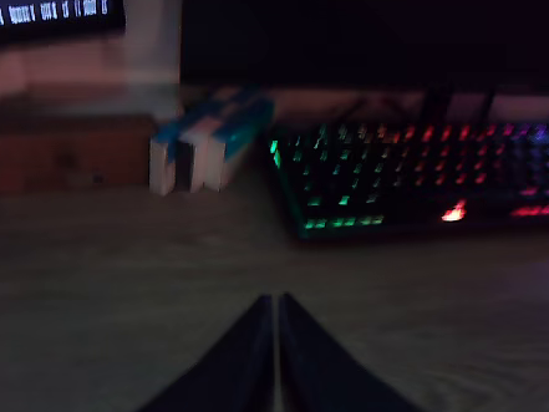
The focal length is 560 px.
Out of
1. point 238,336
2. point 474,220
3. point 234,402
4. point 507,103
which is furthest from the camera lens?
point 507,103

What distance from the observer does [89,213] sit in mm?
442

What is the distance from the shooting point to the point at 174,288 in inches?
15.34

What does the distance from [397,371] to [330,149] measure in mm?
200

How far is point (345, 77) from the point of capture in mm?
429

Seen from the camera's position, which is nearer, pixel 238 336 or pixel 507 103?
pixel 238 336

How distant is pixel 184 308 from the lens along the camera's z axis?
37.6cm

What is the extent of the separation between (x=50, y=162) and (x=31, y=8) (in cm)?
12.4

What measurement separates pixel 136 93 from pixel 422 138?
0.878 ft

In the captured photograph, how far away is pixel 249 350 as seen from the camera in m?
0.10

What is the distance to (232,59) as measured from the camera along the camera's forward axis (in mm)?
403

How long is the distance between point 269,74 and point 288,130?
99 millimetres

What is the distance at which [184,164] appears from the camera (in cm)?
46.0

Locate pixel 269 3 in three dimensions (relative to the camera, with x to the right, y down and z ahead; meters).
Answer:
(-0.003, -0.140, 0.383)

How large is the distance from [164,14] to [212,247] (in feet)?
0.69

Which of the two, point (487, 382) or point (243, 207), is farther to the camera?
point (243, 207)

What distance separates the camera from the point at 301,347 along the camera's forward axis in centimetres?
10.0

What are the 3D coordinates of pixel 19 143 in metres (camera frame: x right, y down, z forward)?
(-0.194, -0.047, 0.420)

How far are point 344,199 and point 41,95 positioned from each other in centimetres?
28.7

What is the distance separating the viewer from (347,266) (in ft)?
1.42

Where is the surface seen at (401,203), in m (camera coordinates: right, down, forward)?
(0.101, -0.002, 0.453)

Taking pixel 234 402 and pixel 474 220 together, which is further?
pixel 474 220

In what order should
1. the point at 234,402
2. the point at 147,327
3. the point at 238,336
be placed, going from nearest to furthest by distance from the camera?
the point at 234,402
the point at 238,336
the point at 147,327
